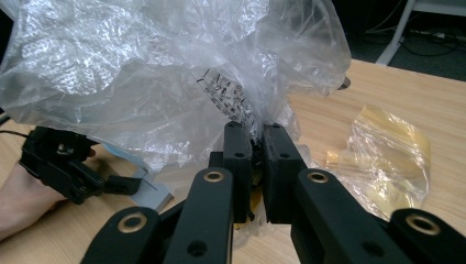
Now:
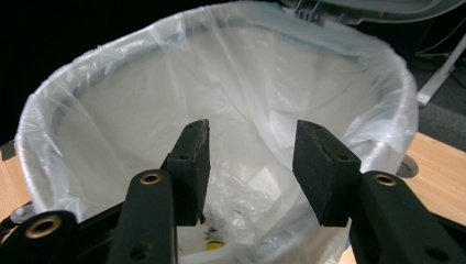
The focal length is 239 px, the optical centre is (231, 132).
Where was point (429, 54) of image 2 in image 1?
[380, 29]
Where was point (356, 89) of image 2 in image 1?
out of view
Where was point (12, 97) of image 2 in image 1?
out of view
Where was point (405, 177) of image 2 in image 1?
[340, 90]
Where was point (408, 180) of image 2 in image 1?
[343, 91]
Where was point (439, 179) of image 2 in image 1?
[367, 86]
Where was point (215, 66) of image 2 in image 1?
out of view
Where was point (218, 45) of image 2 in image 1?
out of view
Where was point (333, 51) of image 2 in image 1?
out of view
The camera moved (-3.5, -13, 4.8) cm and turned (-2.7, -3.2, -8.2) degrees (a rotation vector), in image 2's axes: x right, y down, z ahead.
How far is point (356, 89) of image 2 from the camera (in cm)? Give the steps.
Match in image 1: out of view, so can't triangulate
Estimated depth ≈ 16.5 cm
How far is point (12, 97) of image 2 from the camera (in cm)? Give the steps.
Match in image 1: out of view, so can't triangulate
Estimated depth ≈ 70.9 cm
